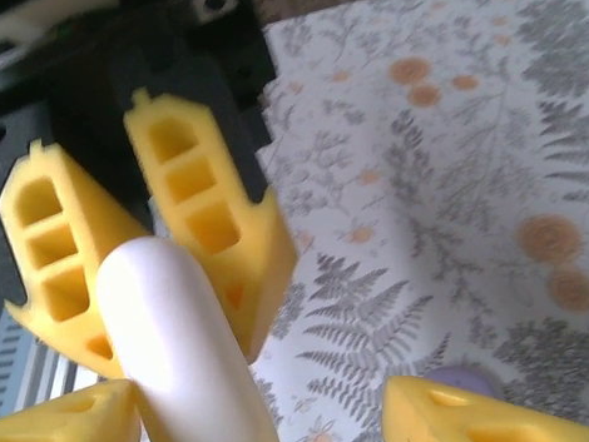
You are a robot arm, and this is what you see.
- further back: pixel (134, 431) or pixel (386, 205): Pixel (386, 205)
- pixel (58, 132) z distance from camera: 12 cm
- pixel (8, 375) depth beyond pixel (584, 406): 9 cm
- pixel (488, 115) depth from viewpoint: 43 cm
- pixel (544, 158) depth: 40 cm
